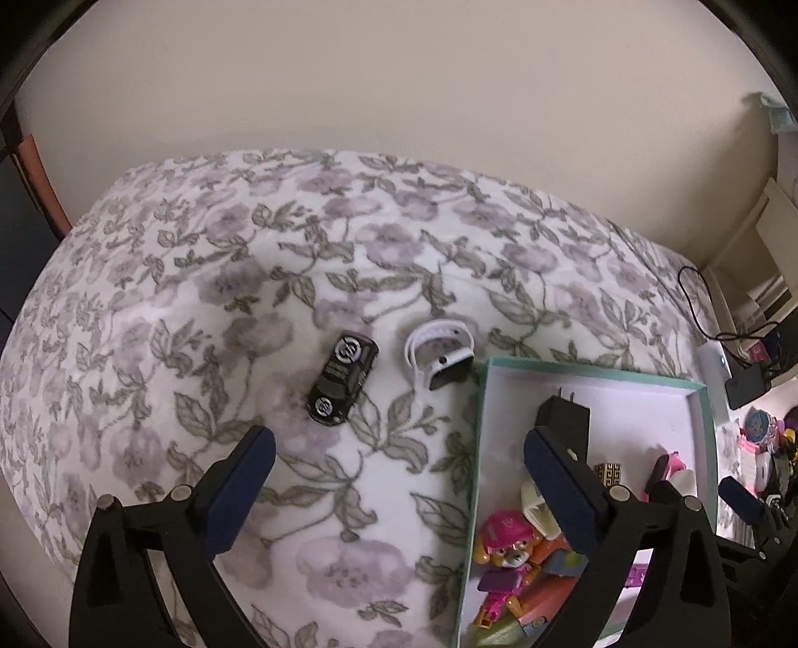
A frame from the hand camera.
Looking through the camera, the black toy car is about 208 mm away.
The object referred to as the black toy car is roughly 70 mm long.
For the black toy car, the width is 31 mm.
